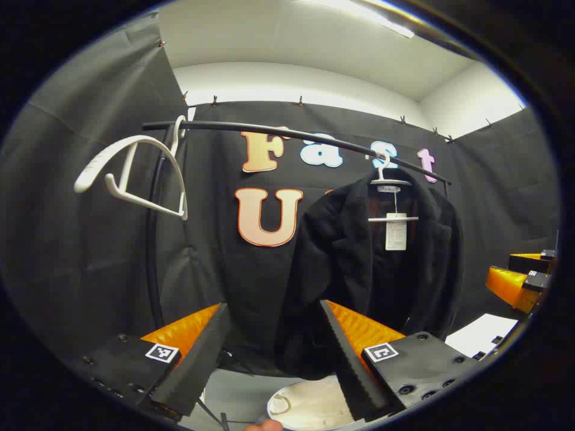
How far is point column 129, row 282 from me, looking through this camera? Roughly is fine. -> 18 in.
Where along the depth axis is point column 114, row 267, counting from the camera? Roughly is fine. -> Roughly 15 in.
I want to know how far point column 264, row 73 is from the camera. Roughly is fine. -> 48 in from the camera.
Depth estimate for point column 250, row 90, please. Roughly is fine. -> About 45 in from the camera.
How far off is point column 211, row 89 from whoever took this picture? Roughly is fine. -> 43 in, roughly.
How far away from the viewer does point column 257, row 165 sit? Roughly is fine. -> It's about 38 in away.
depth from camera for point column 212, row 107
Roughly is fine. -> Point column 212, row 107 sits about 39 in away.
